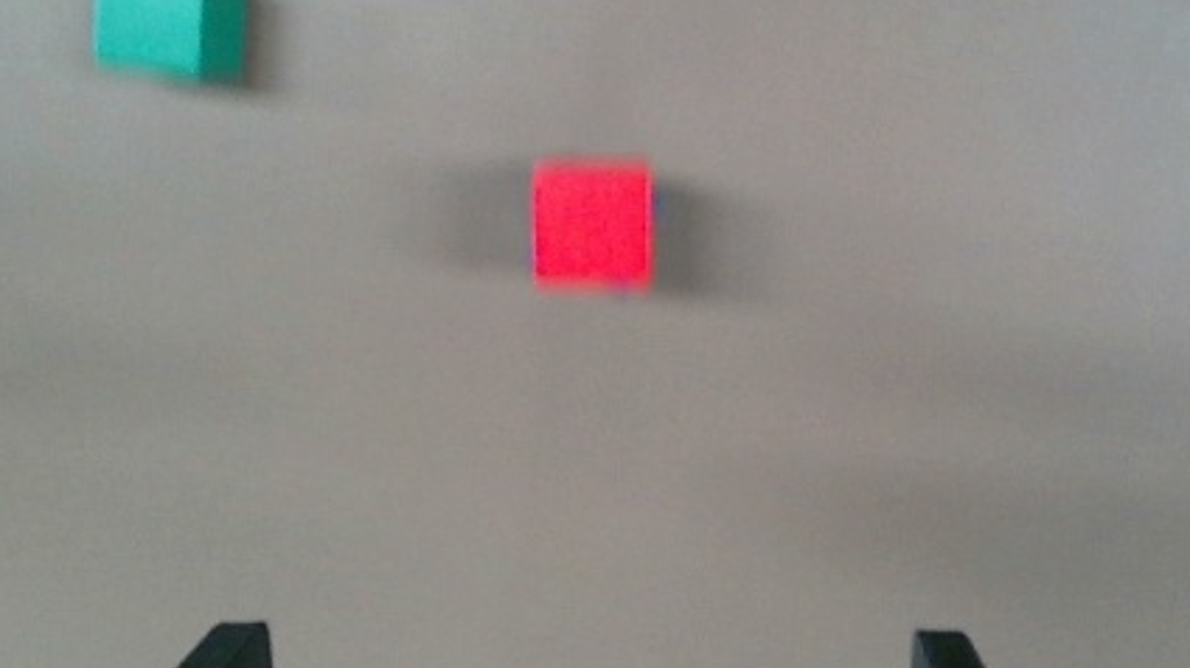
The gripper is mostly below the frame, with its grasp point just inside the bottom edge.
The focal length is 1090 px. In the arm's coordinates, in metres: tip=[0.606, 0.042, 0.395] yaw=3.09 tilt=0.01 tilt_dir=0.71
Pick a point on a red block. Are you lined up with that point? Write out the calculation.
Red block: pixel (590, 225)
Spot straight below the gripper: (651, 284)
Offset right in the picture ≈ -0.027 m
Offset up in the picture ≈ 0.036 m
Picture right, in the arm's axes = (cos(yaw), sin(yaw)) = (cos(3.09), sin(3.09)) = (-0.999, 0.052)
Picture up, in the arm's axes = (-sin(yaw), cos(yaw)) = (-0.052, -0.999)
Move = offset right · picture right + offset up · picture up = -0.027 · (-0.999, 0.052) + 0.036 · (-0.052, -0.999) = (0.025, -0.037) m
Goal = tip + move = (0.606, 0.042) + (0.025, -0.037) = (0.631, 0.005) m
Length of the move = √(0.025² + (-0.037)²) = 0.045 m
Lined up (within 0.02 m)? 0.045 ≥ 0.02, so no
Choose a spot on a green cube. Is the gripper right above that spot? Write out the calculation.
Green cube: pixel (169, 21)
Spot straight below the gripper: (651, 284)
Offset right in the picture ≈ -0.216 m
Offset up in the picture ≈ 0.130 m
Picture right, in the arm's axes = (cos(yaw), sin(yaw)) = (cos(3.09), sin(3.09)) = (-0.999, 0.052)
Picture up, in the arm's axes = (-sin(yaw), cos(yaw)) = (-0.052, -0.999)
Move = offset right · picture right + offset up · picture up = -0.216 · (-0.999, 0.052) + 0.130 · (-0.052, -0.999) = (0.209, -0.141) m
Goal = tip + move = (0.606, 0.042) + (0.209, -0.141) = (0.815, -0.099) m
Length of the move = √(0.209² + (-0.141)²) = 0.252 m
Lined up (within 0.02 m)? 0.252 ≥ 0.02, so no
